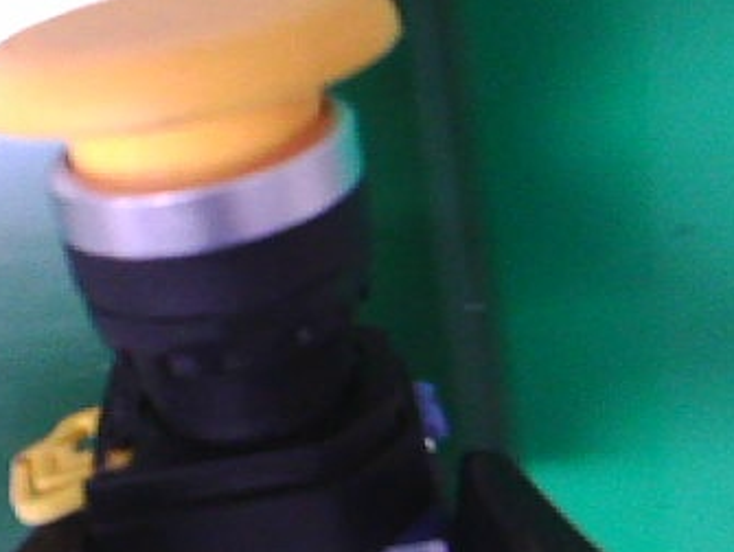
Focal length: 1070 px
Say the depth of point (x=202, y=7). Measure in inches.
3.7 inches.
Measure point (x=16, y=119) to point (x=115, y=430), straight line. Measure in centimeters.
They're about 3.2 centimeters apart.
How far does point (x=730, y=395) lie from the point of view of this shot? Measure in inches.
7.4 inches or so.
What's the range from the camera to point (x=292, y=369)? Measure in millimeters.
That's 98 millimeters.
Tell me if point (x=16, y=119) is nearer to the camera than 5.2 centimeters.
no
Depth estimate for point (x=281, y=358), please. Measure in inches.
I'd estimate 3.8 inches.
